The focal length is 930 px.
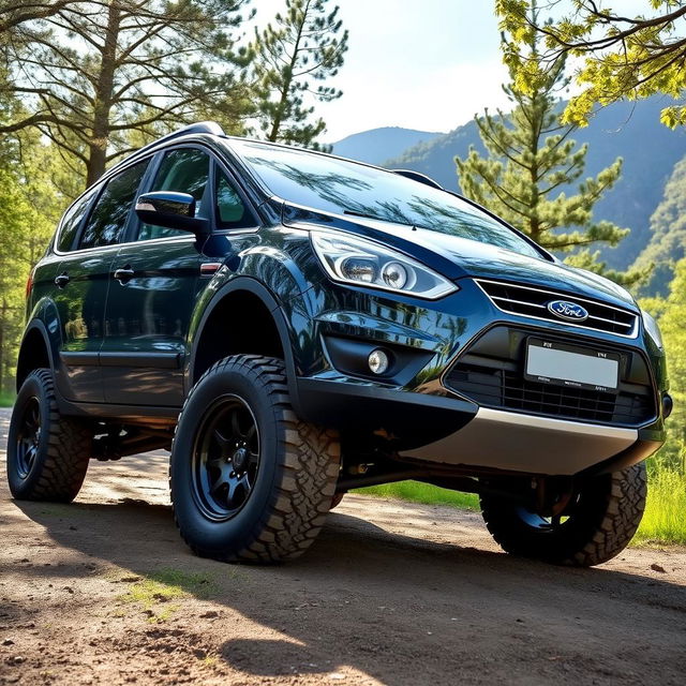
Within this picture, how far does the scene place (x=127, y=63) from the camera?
1856cm

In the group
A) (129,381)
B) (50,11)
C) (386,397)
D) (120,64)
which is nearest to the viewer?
(386,397)

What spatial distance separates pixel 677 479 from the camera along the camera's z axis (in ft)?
24.5

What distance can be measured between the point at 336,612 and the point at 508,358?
118 cm

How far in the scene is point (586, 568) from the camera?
4586 millimetres

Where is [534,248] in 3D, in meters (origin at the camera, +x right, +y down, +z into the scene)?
(1.04, -0.51, 5.05)

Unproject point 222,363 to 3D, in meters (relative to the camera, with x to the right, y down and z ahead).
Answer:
(-0.49, 0.09, 3.81)

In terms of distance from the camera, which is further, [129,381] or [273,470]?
[129,381]

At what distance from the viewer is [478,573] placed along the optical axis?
404cm

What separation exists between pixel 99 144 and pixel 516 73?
11769 millimetres

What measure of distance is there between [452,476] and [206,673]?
214cm

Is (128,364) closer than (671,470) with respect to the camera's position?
Yes

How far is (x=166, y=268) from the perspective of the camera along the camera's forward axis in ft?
14.9

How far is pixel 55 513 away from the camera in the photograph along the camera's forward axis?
5.00 meters

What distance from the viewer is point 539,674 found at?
240cm

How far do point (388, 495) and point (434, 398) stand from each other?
17.3 ft

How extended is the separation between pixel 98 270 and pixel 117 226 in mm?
343

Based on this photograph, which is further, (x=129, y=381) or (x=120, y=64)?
(x=120, y=64)

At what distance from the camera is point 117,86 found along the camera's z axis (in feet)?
61.8

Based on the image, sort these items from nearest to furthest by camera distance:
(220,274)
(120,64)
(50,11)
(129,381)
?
(220,274)
(129,381)
(50,11)
(120,64)

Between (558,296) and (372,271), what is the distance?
792 millimetres

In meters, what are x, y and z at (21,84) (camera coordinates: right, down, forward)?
(-6.09, -4.91, 17.73)

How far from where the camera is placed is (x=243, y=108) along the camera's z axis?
62.8ft
